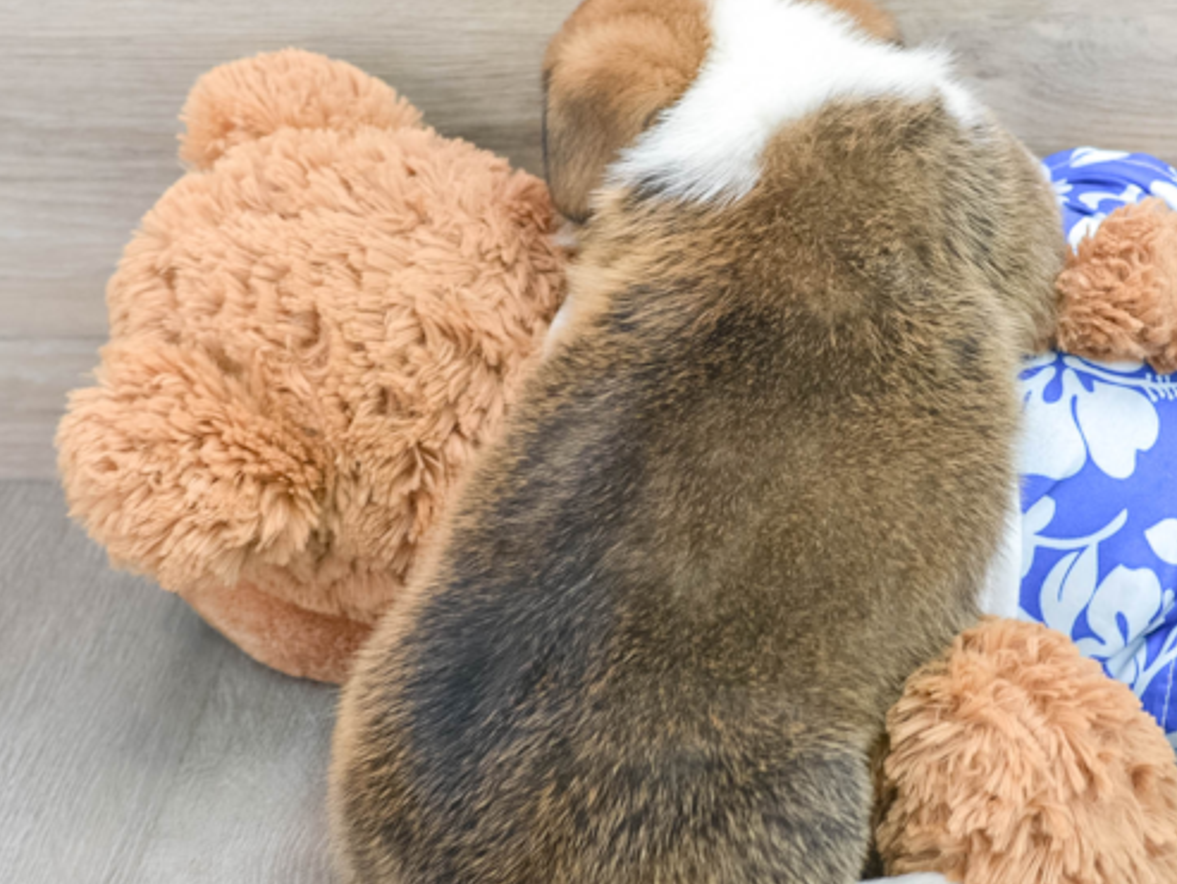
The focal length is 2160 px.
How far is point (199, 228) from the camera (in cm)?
54.5
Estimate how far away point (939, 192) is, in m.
0.49
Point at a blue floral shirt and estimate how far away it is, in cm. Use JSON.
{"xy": [1147, 464], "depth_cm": 51.6}
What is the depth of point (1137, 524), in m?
0.51
